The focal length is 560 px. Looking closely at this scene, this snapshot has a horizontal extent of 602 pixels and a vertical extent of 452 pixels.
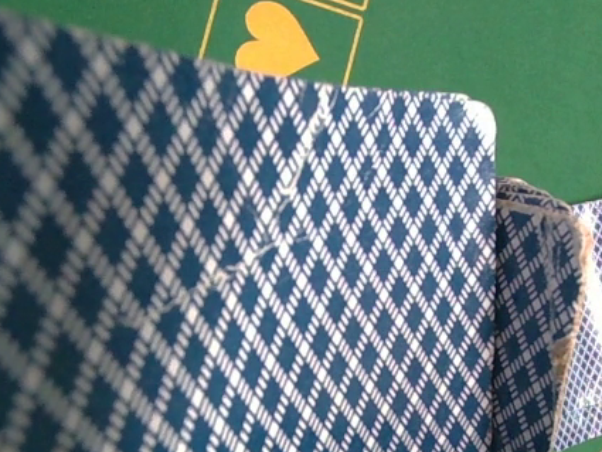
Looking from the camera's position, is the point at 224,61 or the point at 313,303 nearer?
the point at 313,303

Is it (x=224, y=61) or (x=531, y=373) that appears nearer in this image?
(x=531, y=373)

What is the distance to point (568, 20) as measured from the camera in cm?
23.0

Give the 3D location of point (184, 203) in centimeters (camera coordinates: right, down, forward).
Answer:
(-1.0, -0.2, 4.8)

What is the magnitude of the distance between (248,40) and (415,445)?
0.185 meters

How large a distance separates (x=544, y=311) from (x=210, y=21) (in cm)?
19.0

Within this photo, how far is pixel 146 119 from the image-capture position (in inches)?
1.79

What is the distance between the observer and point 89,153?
0.044 metres

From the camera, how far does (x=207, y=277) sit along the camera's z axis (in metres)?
0.050

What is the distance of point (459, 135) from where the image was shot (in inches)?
2.34

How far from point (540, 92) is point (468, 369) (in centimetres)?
19.5

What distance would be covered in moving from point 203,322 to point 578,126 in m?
0.222

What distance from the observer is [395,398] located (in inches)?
2.41

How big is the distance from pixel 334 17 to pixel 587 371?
0.174 meters

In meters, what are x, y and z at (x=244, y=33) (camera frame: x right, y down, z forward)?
(-0.021, -0.072, 0.218)

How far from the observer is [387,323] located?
2.35 inches

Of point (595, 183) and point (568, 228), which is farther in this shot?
point (595, 183)

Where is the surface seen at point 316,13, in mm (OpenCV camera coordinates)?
(7, -82, 221)

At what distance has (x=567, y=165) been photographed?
0.225m

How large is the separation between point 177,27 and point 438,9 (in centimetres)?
10.2

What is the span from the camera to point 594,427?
21.4 centimetres
